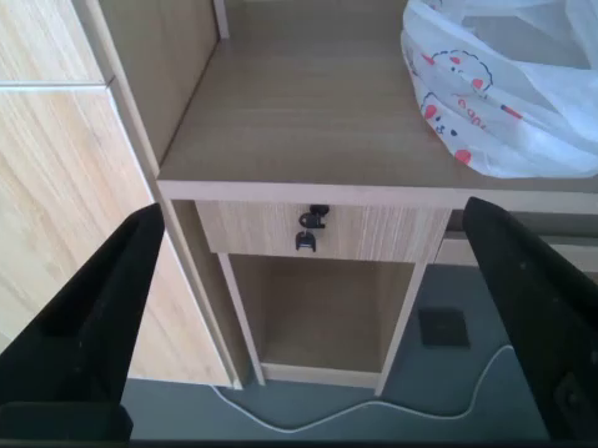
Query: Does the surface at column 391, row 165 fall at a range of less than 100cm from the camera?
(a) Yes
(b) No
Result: a
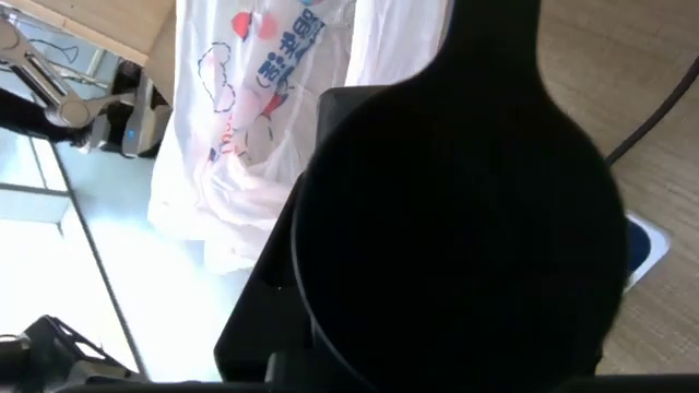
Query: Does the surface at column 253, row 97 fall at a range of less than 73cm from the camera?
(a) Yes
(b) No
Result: a
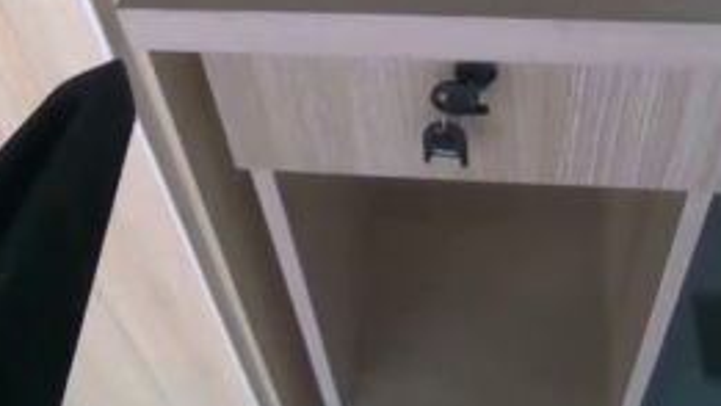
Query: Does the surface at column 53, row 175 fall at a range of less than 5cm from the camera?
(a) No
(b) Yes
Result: a
